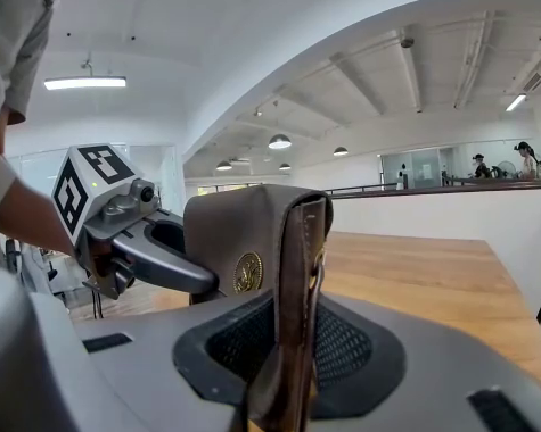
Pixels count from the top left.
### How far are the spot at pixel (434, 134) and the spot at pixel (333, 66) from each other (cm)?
approx. 391.9 centimeters

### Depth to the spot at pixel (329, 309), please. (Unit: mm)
approx. 79 millimeters

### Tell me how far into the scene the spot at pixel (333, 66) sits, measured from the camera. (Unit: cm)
approx. 278.5 centimeters

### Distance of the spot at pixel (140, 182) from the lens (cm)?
approx. 17.8 centimeters

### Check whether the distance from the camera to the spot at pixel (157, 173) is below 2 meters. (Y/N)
N

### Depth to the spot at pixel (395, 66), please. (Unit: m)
approx. 2.420 meters

